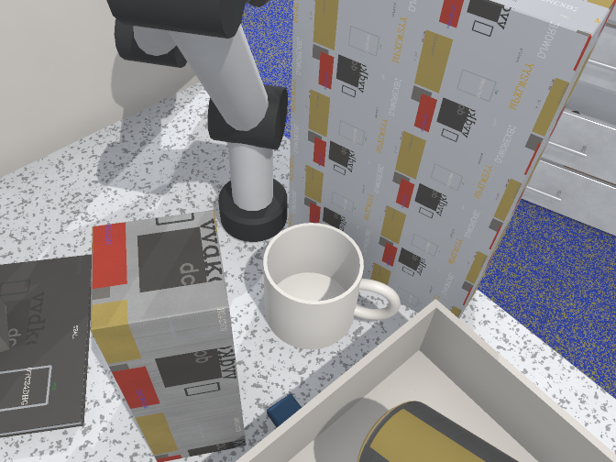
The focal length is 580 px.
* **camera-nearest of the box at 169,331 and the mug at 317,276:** box
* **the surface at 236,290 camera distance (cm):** 55.3
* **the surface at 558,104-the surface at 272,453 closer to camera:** surface at 558,104
